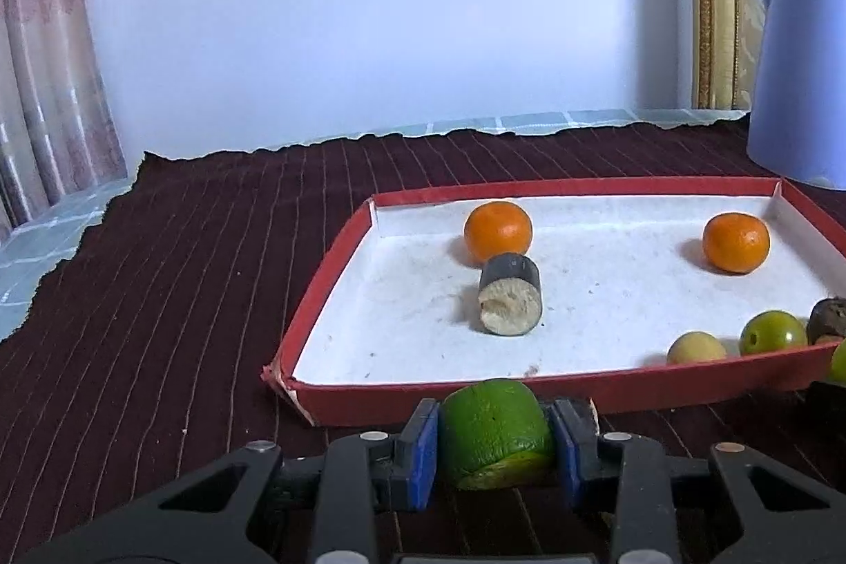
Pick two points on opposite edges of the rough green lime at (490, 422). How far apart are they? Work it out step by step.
True size ~ 3.0 cm
Edge pixels: (483, 382), (503, 489)
Apparent size = sqrt((503 - 483)**2 + (489 - 382)**2) = 109 px
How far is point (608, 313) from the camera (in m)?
0.28
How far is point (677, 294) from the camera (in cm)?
29.2
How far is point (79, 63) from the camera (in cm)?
79.9
